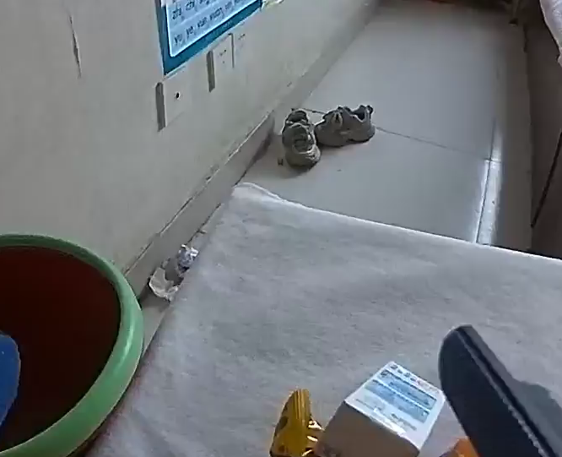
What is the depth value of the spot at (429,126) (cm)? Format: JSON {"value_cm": 149.8}
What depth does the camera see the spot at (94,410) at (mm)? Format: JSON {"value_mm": 308}
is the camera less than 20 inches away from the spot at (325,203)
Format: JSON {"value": false}
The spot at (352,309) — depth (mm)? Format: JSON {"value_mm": 433}
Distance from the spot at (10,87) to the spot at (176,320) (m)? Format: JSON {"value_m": 0.361}
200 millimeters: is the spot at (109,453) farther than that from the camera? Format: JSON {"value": true}
